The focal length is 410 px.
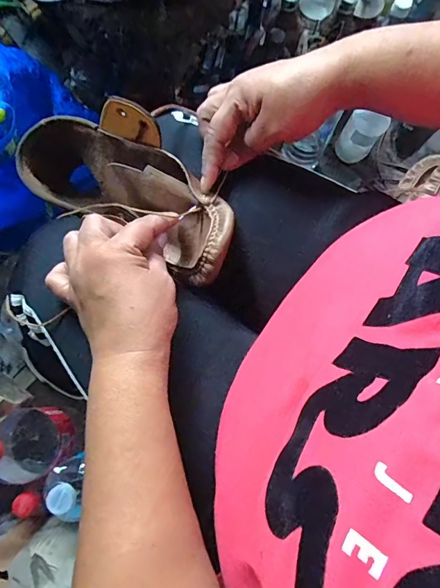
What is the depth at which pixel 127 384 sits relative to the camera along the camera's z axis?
256 mm

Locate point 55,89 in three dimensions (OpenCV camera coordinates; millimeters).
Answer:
(-273, -338, 679)

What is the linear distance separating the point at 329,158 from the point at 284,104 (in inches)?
22.38

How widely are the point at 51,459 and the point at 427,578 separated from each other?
1.746ft

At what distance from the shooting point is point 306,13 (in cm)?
78.2

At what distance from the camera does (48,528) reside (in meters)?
0.545

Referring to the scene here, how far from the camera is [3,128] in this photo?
44.0cm

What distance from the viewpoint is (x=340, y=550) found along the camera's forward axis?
129 millimetres

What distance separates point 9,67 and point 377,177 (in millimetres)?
663

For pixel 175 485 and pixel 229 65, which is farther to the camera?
pixel 229 65

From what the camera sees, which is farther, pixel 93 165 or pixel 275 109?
pixel 93 165

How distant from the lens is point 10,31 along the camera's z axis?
2.706ft

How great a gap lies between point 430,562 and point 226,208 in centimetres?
27.4

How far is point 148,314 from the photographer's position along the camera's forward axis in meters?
0.274

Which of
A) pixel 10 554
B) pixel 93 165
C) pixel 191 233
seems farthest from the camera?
pixel 10 554

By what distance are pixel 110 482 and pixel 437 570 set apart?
0.567ft

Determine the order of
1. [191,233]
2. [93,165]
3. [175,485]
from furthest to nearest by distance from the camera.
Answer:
[93,165]
[191,233]
[175,485]

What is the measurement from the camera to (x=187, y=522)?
244 mm

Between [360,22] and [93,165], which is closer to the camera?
[93,165]

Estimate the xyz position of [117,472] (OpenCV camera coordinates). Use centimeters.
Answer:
(-5.8, 10.2, 23.4)

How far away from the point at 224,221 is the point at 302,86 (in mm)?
113

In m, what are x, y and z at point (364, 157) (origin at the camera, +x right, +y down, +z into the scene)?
(0.289, -0.272, 0.820)

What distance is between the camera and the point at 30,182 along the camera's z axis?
0.404 meters
